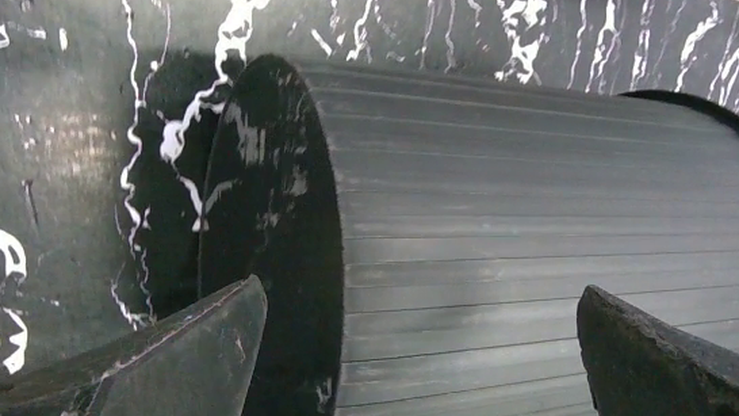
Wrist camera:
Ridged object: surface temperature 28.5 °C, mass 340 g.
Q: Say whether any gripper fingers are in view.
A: Yes, two are.
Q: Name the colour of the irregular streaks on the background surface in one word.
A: White
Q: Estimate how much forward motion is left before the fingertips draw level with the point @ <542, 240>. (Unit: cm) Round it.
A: Around 4 centimeters
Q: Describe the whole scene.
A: A large grey cylinder-like object with lines running along its length and a dark, flat end lies on a dark surface. The surface is marked with irregular white streaks and patches. Two dark gripper fingers reach in from the bottom of the view.
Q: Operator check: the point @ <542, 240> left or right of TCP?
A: Right
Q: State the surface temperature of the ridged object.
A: The ridged object's surface temperature is 28.5 °C.
